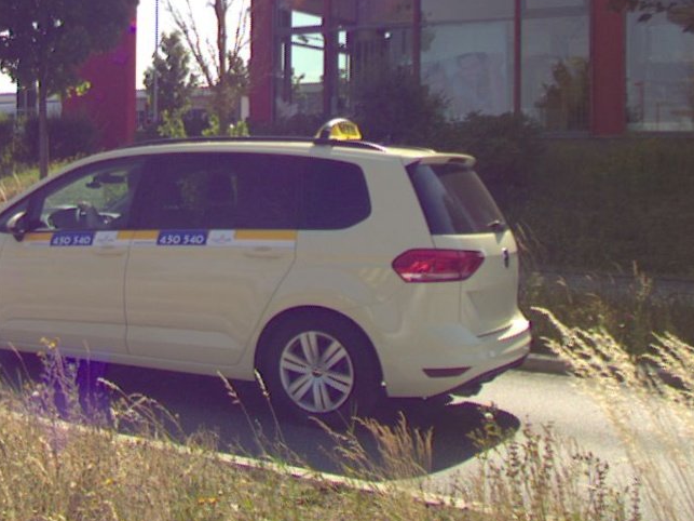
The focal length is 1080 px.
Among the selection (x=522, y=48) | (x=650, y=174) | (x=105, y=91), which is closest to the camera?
(x=650, y=174)

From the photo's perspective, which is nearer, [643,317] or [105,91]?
[643,317]

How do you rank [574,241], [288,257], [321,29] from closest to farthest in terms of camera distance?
[574,241] < [288,257] < [321,29]

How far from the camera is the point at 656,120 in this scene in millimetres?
25703

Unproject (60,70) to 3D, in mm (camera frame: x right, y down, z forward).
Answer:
(-5718, -3685, 21212)

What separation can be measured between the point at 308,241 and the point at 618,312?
5.19 ft

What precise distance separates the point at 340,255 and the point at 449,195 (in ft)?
2.18

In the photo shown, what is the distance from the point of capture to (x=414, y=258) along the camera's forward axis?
6046 millimetres

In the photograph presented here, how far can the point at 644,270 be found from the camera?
6.04 metres

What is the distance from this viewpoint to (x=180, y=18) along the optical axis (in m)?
11.4

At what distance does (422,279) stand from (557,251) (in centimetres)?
67

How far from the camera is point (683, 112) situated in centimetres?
2558

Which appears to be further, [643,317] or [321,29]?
[321,29]

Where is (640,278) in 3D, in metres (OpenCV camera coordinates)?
(1.40, 0.06, 5.96)

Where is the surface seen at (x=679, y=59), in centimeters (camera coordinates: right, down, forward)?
(783, -484, 2884)

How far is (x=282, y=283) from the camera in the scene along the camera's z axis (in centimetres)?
627

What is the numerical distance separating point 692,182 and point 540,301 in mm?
13665

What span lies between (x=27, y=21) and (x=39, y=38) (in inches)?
20.9

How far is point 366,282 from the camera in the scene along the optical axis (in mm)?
6108

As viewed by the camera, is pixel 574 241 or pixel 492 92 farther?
pixel 492 92

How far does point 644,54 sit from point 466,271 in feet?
63.5

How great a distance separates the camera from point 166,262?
6.56 m

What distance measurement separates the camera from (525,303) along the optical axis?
5.82m
